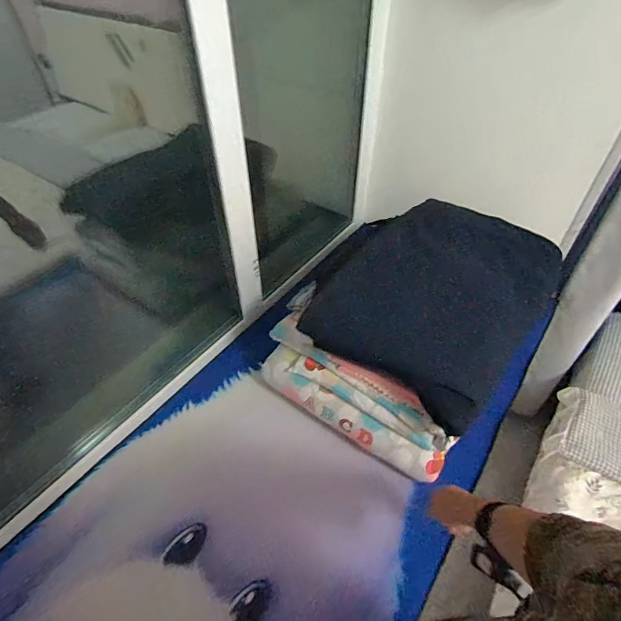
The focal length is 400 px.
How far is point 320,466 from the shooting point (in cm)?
98.1

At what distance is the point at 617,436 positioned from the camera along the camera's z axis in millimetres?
1107

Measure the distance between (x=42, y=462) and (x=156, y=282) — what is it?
56.1 centimetres

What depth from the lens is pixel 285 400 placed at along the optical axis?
3.502 ft

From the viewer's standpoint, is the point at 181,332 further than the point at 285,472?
Yes

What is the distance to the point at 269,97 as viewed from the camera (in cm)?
147.5

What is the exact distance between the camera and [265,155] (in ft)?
5.299

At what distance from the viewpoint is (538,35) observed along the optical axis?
1055 millimetres

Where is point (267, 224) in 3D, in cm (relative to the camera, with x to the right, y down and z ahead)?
(-19.1, -37.8, 176.9)

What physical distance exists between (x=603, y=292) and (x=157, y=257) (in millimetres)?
1337

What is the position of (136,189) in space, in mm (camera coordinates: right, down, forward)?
(-504, -352, 1163)

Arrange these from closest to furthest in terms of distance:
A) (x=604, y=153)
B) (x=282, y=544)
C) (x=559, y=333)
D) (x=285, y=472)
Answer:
1. (x=282, y=544)
2. (x=285, y=472)
3. (x=604, y=153)
4. (x=559, y=333)

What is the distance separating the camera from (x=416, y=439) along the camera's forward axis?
83.9 centimetres

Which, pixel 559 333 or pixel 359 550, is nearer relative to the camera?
pixel 359 550

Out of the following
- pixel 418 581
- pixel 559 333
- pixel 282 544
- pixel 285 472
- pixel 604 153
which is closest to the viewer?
pixel 418 581

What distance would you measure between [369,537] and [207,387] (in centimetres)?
55.2

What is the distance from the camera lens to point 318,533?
2.921 feet

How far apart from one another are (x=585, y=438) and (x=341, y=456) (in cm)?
67.8

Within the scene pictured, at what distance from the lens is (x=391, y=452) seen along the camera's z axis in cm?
88.4

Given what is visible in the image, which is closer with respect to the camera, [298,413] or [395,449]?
[395,449]

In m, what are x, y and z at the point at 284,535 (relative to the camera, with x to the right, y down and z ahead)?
(-0.057, 0.493, 0.879)

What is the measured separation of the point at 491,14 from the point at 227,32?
81.4 cm

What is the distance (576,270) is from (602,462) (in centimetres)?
54.0
